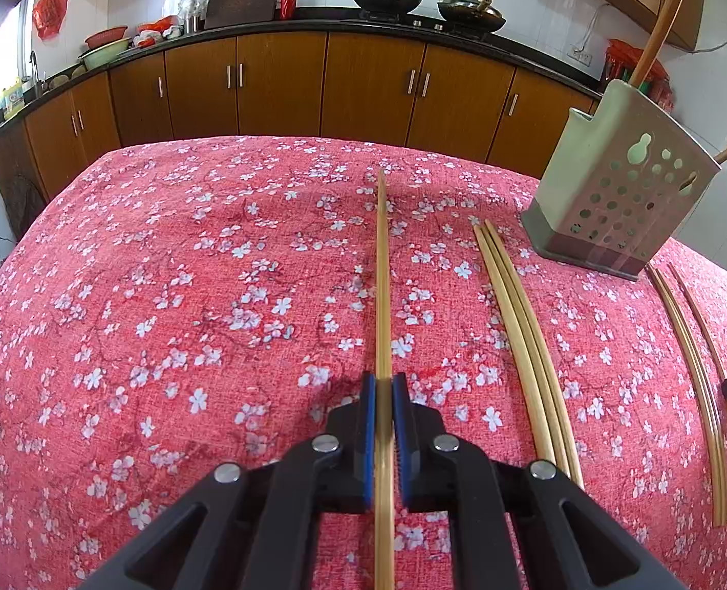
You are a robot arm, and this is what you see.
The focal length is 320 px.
Between the point at (417, 562) and the point at (526, 290), the nearer to the camera turns out to be the point at (417, 562).
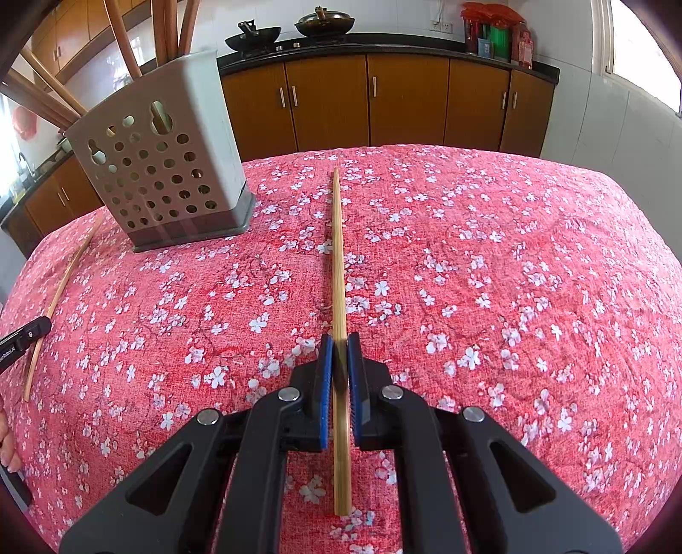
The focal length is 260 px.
Between the point at (313, 278) and the point at (497, 99), the nearer to the camera turns out to be the point at (313, 278).
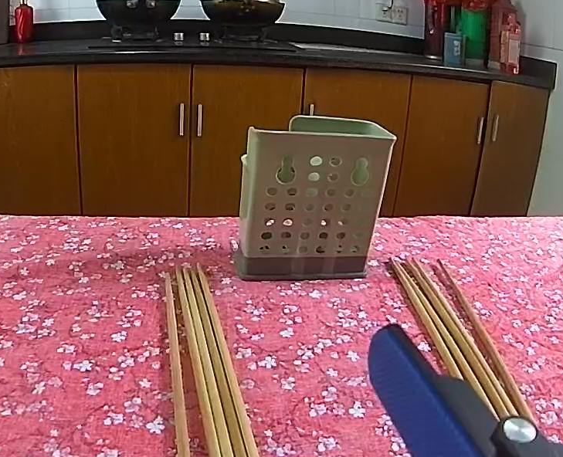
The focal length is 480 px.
Between the point at (421, 42) and the point at (91, 62), the nearer to the camera turns out to be the point at (91, 62).
